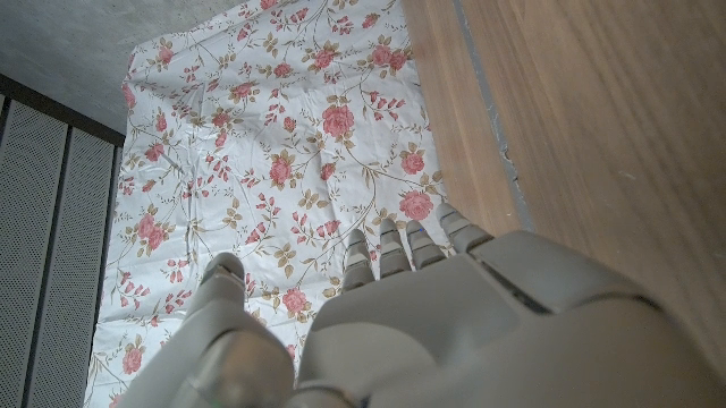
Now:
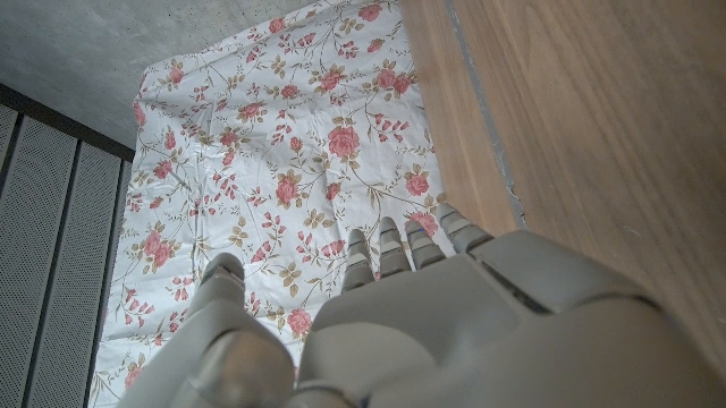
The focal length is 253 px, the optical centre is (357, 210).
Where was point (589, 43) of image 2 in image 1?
out of view
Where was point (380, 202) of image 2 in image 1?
[375, 181]
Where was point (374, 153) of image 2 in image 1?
[369, 132]
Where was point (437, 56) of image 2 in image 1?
[432, 24]
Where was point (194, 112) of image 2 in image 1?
[185, 93]
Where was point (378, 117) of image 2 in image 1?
[373, 95]
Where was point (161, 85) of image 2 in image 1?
[150, 66]
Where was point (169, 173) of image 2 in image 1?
[161, 156]
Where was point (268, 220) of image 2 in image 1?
[262, 201]
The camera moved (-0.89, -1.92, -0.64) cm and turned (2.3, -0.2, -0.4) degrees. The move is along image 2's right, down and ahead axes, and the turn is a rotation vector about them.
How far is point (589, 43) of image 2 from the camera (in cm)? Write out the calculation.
In image 1: out of view, so can't triangulate
Depth ≈ 13.2 cm
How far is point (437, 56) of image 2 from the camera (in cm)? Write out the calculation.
In image 1: (432, 24)
Lens distortion: small, but non-square pixels can throw off triangulation
Depth ≈ 41.0 cm
